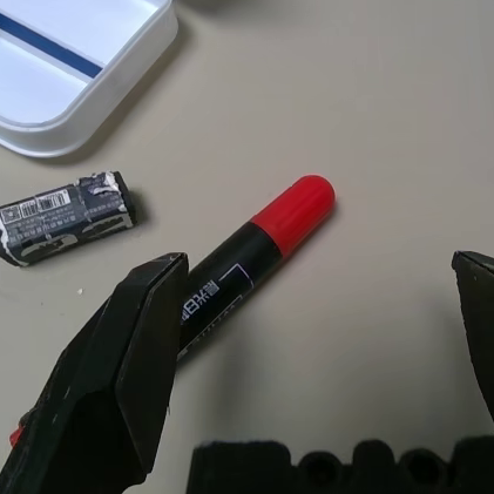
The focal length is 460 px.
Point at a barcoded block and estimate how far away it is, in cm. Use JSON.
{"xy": [61, 217], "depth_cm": 14.7}
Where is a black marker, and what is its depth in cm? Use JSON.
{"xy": [239, 269], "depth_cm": 14.9}
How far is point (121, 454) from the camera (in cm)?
8.3
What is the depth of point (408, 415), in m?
0.146
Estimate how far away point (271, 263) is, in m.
0.155
